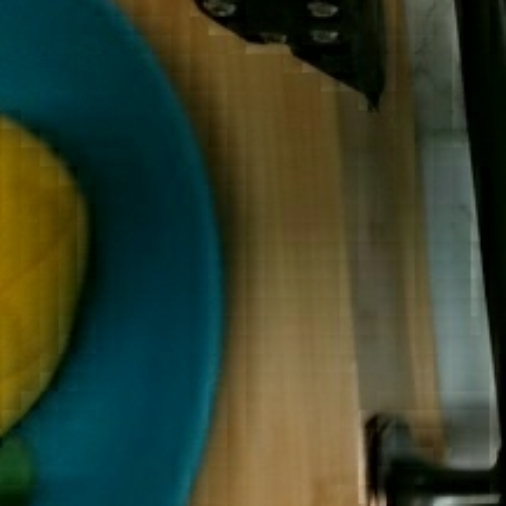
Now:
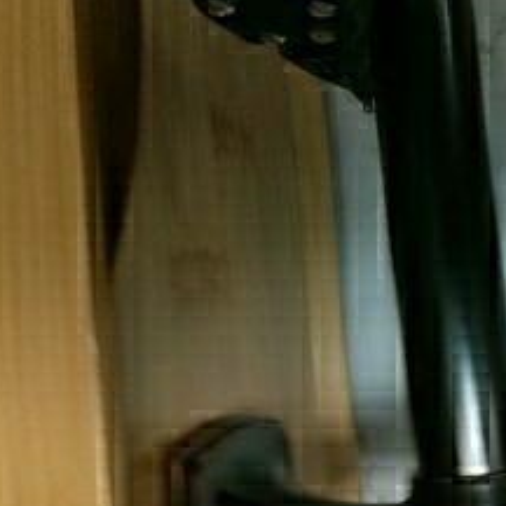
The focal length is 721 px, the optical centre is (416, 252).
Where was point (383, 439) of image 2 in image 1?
[458, 434]
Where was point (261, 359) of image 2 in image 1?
[393, 375]
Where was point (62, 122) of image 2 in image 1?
[332, 245]
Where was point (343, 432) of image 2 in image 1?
[432, 427]
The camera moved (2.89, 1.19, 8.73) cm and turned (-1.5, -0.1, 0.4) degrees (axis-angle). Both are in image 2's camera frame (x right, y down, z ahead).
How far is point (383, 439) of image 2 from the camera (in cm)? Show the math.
Match in image 1: (458, 434)
Lens distortion: small
With the camera's turn undone = (458, 434) rotated by (1.5, 0.1, -0.4) degrees = (460, 414)
Parallax in x = 460 - 383 = 77 px
Pixels from centre = 460 - 416 = 44 px
Depth = (focal length × move right - pixels from centre × move ahead) / parallax = (721 × 2.89 - 44 × 8.73) / 77 = (2083.69 - 384.12) / 77 = 1699.57 / 77 = 22.1 cm
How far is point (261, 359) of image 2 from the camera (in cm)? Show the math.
Match in image 1: (393, 375)
Lens distortion: small
With the camera's turn undone = (393, 375) rotated by (1.5, 0.1, -0.4) degrees = (395, 356)
Parallax in x = 395 - 261 = 134 px
Pixels from centre = 395 - 416 = -21 px
Depth = (focal length × move right - pixels from centre × move ahead) / parallax = (721 × 2.89 - (-21) × 8.73) / 134 = (2083.69 - (-183.33)) / 134 = 2267.02 / 134 = 16.9 cm
